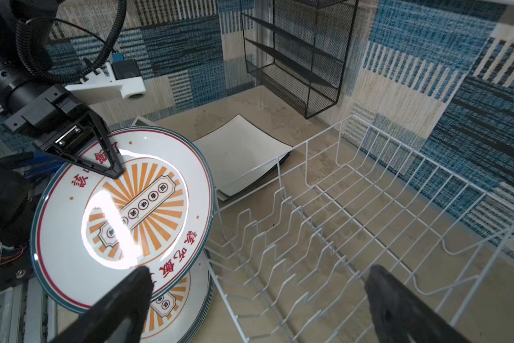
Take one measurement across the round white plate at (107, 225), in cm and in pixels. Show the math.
Actual size ≈ 19.7 cm
Opposite edges: (31, 232), (212, 201)
Size in pixels = √((212 - 31)² + (232 - 201)²) = 184 px
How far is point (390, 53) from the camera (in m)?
0.511
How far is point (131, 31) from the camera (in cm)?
63.2
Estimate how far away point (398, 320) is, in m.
0.074
